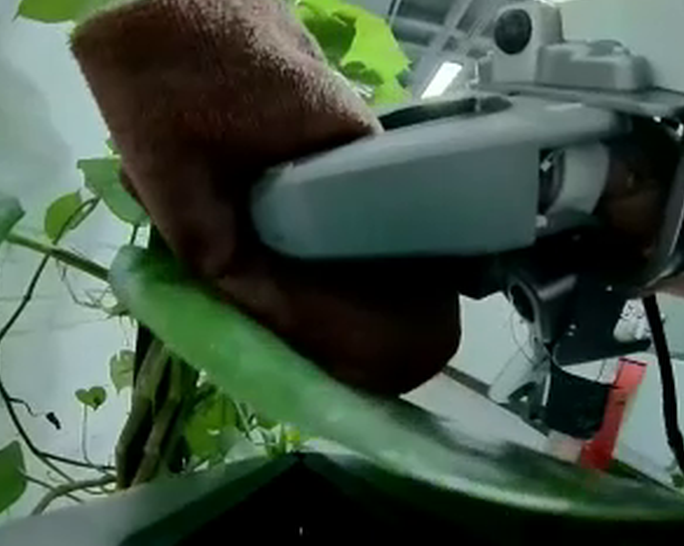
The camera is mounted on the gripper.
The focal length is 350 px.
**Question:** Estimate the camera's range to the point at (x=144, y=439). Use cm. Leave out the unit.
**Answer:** 33.8

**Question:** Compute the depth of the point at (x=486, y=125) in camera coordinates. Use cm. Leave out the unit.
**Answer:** 10.1

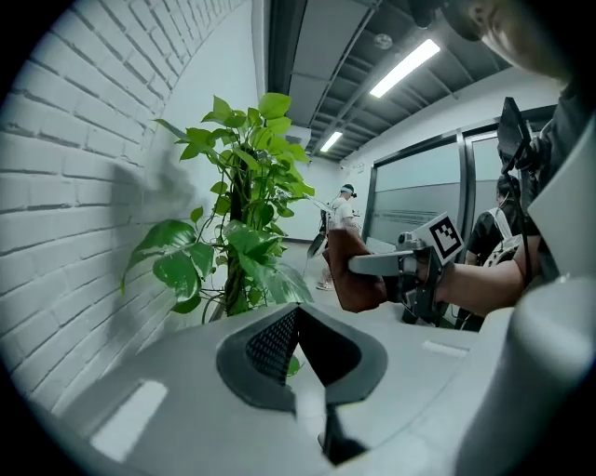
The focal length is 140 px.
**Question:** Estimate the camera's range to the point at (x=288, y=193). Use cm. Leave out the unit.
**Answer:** 47.8

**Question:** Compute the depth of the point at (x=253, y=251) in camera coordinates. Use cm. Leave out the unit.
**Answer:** 32.5

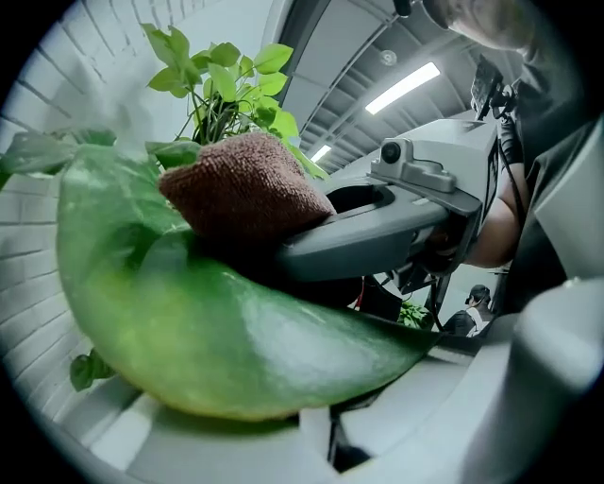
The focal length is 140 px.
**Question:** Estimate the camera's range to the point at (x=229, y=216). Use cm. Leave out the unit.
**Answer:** 6.1

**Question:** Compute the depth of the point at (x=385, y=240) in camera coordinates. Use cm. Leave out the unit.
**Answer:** 7.3

